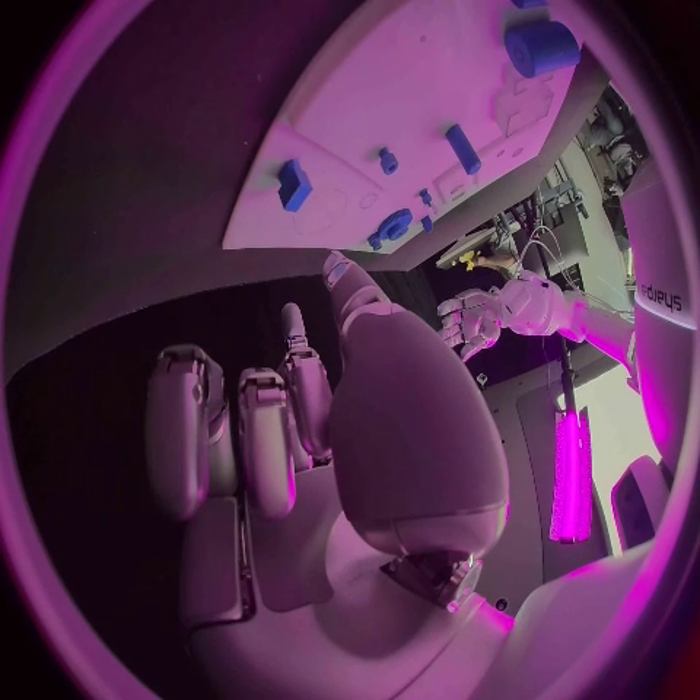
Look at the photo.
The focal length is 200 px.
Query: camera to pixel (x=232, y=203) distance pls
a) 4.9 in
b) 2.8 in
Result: a
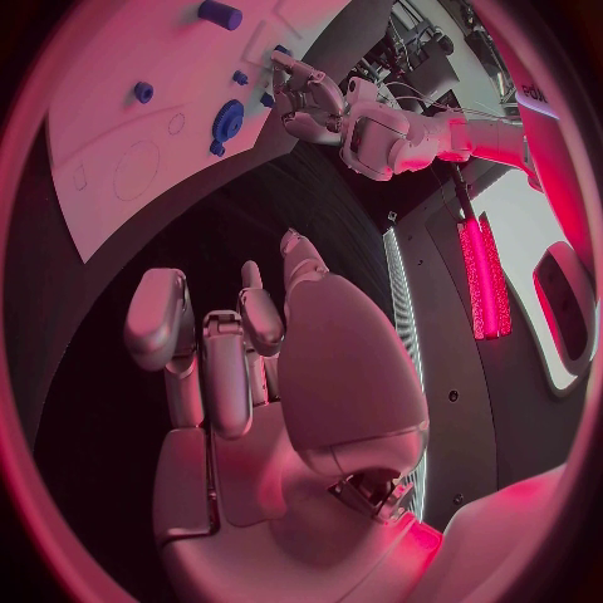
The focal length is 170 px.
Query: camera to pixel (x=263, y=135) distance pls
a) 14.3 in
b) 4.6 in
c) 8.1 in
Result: a
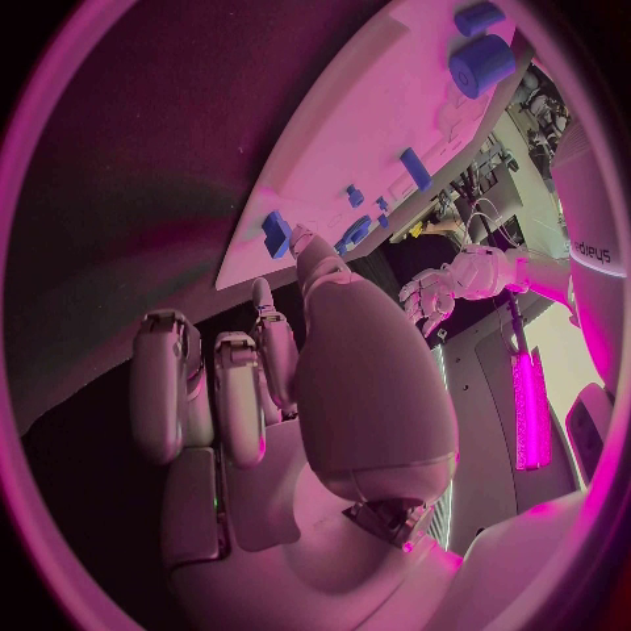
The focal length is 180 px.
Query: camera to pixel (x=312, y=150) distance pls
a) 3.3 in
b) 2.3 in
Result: a
